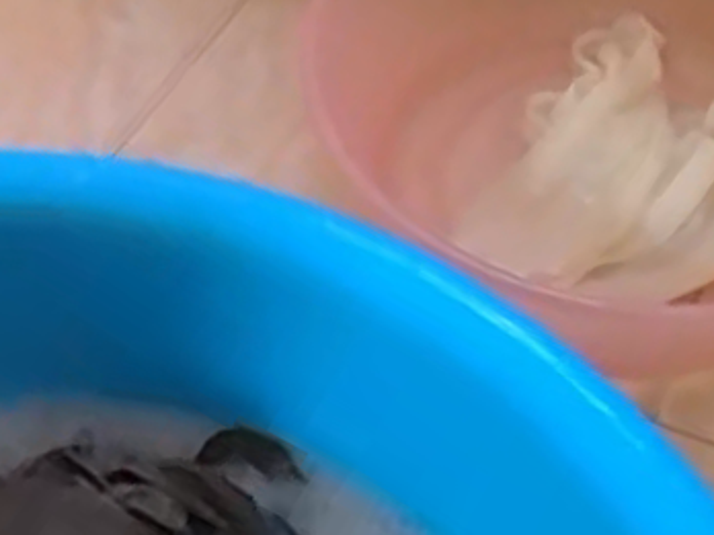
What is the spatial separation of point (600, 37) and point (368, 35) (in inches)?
4.94

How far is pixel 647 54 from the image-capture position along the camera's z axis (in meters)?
0.618

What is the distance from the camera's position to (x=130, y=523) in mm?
385

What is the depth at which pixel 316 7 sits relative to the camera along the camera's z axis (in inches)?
25.81

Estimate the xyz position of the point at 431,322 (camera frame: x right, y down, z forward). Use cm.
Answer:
(2.3, 1.6, 35.9)

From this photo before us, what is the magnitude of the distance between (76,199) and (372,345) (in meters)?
0.105

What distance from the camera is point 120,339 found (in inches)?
16.42

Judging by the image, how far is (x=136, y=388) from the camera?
1.405 ft

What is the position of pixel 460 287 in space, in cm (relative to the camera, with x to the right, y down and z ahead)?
(3.1, 0.6, 36.0)

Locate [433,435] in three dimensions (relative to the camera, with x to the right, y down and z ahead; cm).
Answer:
(2.4, 5.1, 37.2)

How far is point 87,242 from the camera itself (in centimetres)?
39.9

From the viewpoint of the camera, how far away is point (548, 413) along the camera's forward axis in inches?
13.25

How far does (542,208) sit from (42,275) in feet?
0.812

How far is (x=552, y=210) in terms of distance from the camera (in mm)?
566

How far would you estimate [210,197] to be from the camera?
38.5 cm

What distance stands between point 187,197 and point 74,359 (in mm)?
78
